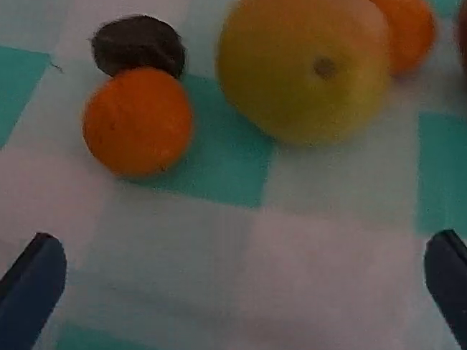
If the big yellow pear seen at (302, 51) tows the dark wrinkled fruit seen at (130, 41) behind it, which way is the pair heading in the image, right or left?
1) left
2) right
=> 2)
If someone viewed this photo upside down, would the orange seen at (138, 119) look lower than the dark wrinkled fruit seen at (130, 41) to them?
1) no
2) yes
=> 1)
If a loop walks image rows from top to bottom, which of the big yellow pear seen at (302, 51) or the orange seen at (138, 119) does it hit last?
1) the big yellow pear
2) the orange
=> 2)
From the camera's view, to catch the big yellow pear seen at (302, 51) before it topples sideways into the orange seen at (138, 119), put the support on its left or right side?
1) left
2) right
=> 1)
